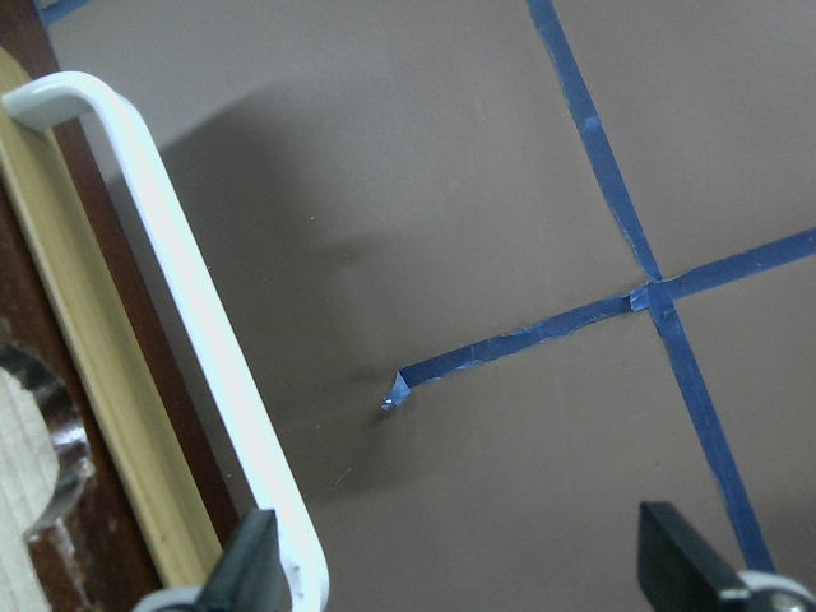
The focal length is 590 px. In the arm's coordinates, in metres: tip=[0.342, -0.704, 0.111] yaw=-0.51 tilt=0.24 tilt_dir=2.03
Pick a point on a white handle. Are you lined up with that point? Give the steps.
White handle: pixel (55, 98)
Going straight down, the gripper lands at: (486, 445)
Gap right in the picture ≈ -0.106 m
Gap up in the picture ≈ 0.118 m
Picture right, in the arm's axes = (cos(yaw), sin(yaw)) = (cos(-0.51), sin(-0.51)) = (0.873, -0.488)
Picture up, in the arm's axes = (-sin(yaw), cos(yaw)) = (0.488, 0.873)
Move = gap right * picture right + gap up * picture up = -0.106 * (0.873, -0.488) + 0.118 * (0.488, 0.873) = (-0.035, 0.155) m
New position = tip + move = (0.342, -0.704) + (-0.035, 0.155) = (0.307, -0.549) m
Length of the move = sqrt((-0.035)^2 + 0.155^2) = 0.159 m
Lined up (within 0.02 m)? 0.159 >= 0.02, so no
